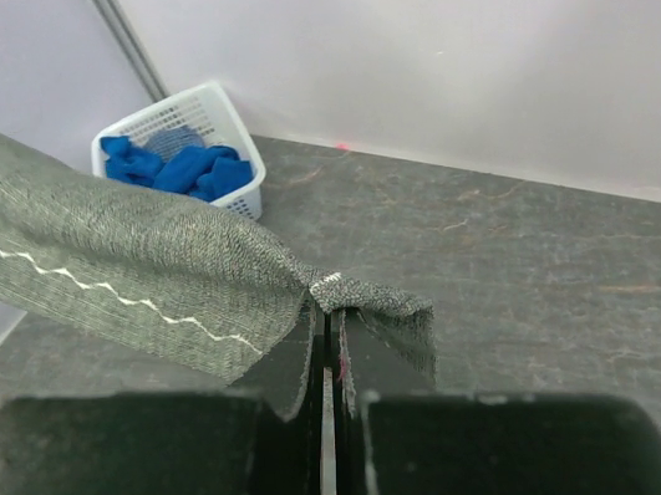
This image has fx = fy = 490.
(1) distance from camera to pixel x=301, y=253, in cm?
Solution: 75.5 centimeters
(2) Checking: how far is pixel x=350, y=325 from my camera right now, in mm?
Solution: 112 millimeters
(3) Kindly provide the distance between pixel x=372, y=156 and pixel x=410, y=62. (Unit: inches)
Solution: 7.8 inches
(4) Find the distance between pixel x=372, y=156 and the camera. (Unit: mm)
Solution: 853 millimeters
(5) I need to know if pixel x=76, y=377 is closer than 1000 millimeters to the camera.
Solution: yes
